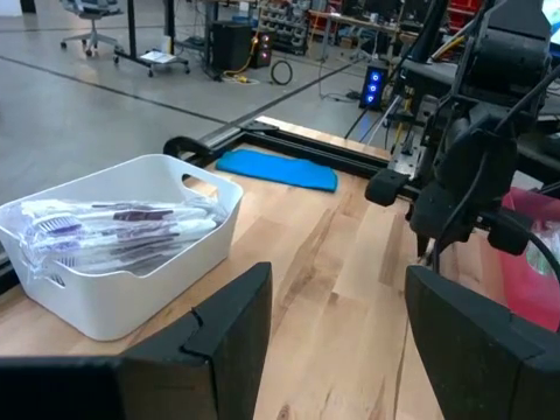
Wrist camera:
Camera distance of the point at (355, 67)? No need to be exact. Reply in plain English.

The distance between the lens and the point at (355, 67) is 5.7 m.

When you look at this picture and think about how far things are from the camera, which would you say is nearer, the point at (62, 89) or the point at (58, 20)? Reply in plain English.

Comparing how far the point at (62, 89) and the point at (58, 20) are from the camera, the nearer is the point at (62, 89).

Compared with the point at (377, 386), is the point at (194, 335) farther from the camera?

nope

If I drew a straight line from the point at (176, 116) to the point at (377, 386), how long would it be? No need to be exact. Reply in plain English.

The distance separating the point at (176, 116) and the point at (377, 386) is roughly 3.2 m.

